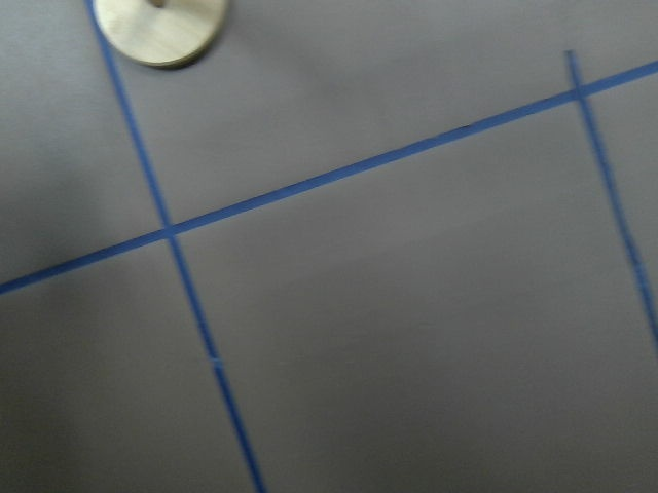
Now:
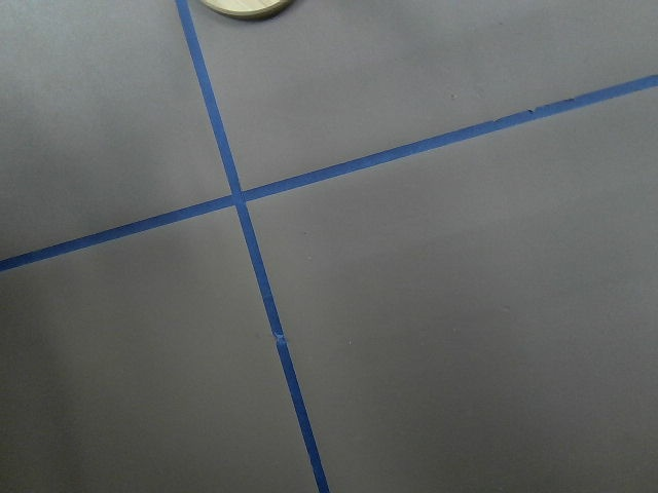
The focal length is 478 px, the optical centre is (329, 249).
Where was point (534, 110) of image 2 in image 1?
[434, 138]
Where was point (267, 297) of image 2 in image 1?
[200, 322]
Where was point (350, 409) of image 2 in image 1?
[282, 424]
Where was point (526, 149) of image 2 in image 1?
[430, 174]
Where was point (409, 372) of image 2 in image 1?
[336, 386]
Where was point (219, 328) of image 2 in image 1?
[157, 353]
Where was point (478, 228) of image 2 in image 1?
[390, 249]
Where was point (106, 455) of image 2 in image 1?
[59, 478]
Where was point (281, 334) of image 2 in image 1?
[216, 358]
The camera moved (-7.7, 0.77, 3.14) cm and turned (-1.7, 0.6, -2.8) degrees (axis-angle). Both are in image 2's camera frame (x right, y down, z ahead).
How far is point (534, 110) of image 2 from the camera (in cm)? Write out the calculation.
Match in image 1: (434, 138)
Lens distortion: small
With the camera's turn undone = (434, 138) rotated by (1.7, -0.6, 2.8) degrees = (435, 128)
Parallax in x = 435 - 534 = -99 px
Pixels from centre = 435 - 329 = 106 px
Depth = (focal length · move right - pixels from centre · move ahead) / parallax = (478 · (-7.7) - 106 · 3.14) / (-99) = (-3680.6 - 332.84) / (-99) = -4013.44 / (-99) = 40.5 cm
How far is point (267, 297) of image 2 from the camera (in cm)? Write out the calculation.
Match in image 1: (200, 322)
Lens distortion: small
With the camera's turn undone = (200, 322) rotated by (1.7, -0.6, 2.8) degrees = (192, 301)
Parallax in x = 192 - 267 = -75 px
Pixels from centre = 192 - 329 = -137 px
Depth = (focal length · move right - pixels from centre · move ahead) / parallax = (478 · (-7.7) - (-137) · 3.14) / (-75) = (-3680.6 - (-430.18)) / (-75) = -3250.42 / (-75) = 43.3 cm
